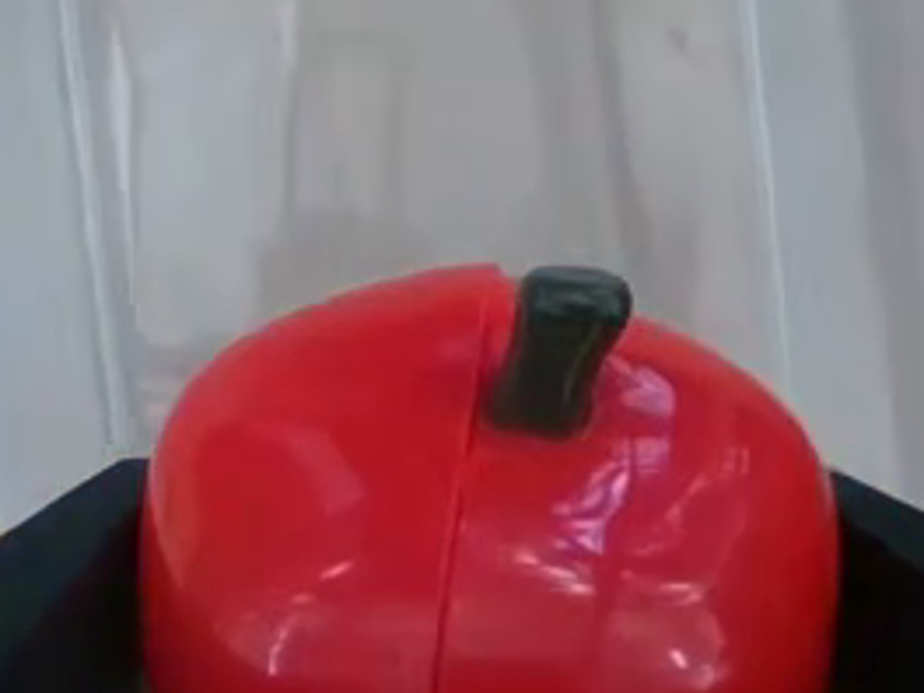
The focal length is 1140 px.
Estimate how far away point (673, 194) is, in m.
0.199
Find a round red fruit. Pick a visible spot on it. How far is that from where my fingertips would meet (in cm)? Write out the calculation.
Where the fingertips would meet: pixel (495, 527), depth ≈ 11.0 cm
Round red fruit: pixel (467, 607), depth ≈ 7.8 cm
Forward = object depth - fingertip depth = 7.8 - 11.0 = -3.2 cm
Right of the fingertips ≈ -0.5 cm
Down from the fingertips ≈ 0.0 cm
Total distance = sqrt(forward^2 + right^2 + down^2) = sqrt((-3.2)^2 + (-0.5)^2 + 0.0^2) = 3.2 cm
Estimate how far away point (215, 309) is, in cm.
19.6
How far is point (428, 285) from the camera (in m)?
0.097
